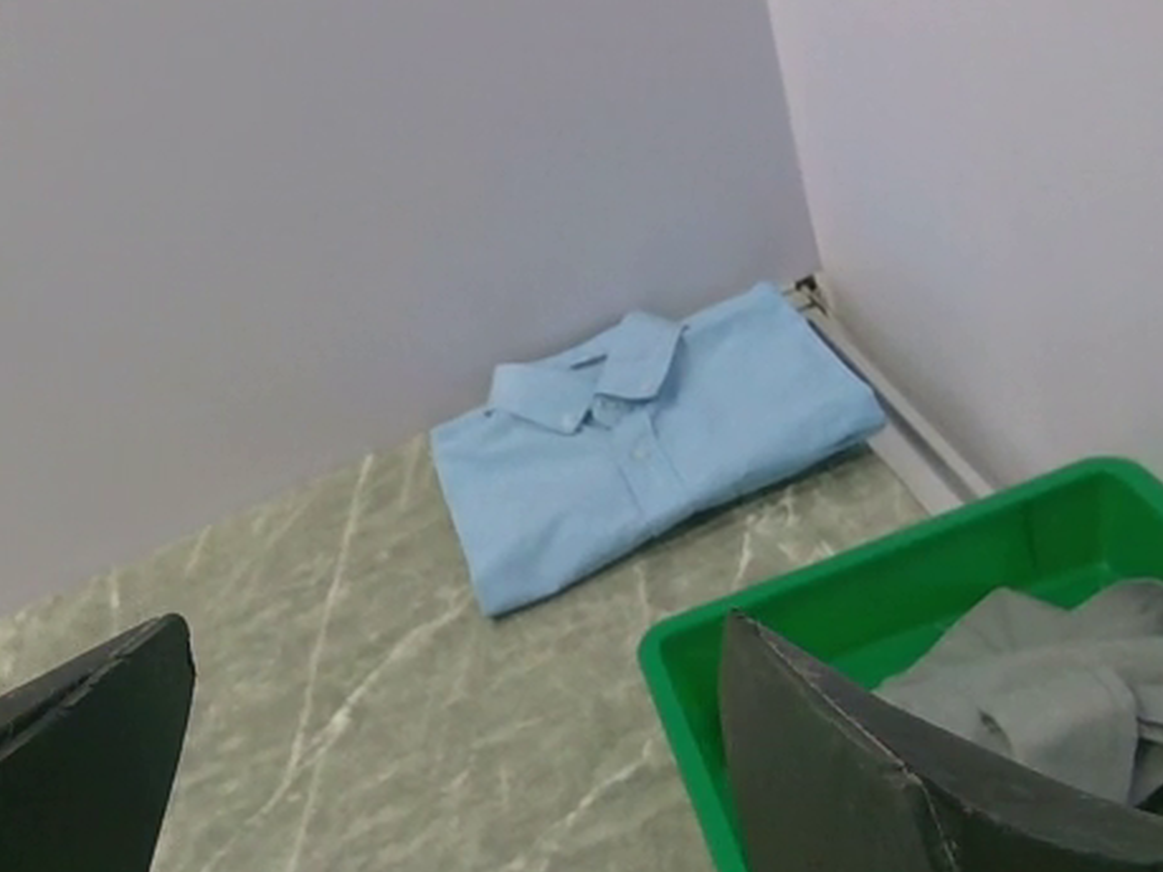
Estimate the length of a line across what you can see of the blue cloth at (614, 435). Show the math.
True size ~ 27.2 cm
Endpoints: (452, 516), (817, 335)
Apparent size = sqrt((817 - 452)**2 + (516 - 335)**2) = 407 px
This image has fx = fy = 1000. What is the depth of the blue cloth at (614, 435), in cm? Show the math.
Distance from the camera = focal length * true size / apparent size = 1000 * 27.2 / 407 = 66.8 cm
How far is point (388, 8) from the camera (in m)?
0.631
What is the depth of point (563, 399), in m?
0.706
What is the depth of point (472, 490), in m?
0.694
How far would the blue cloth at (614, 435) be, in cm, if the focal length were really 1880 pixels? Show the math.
Distance from the camera = focal length * true size / apparent size = 1880 * 27.2 / 407 = 125.6 cm
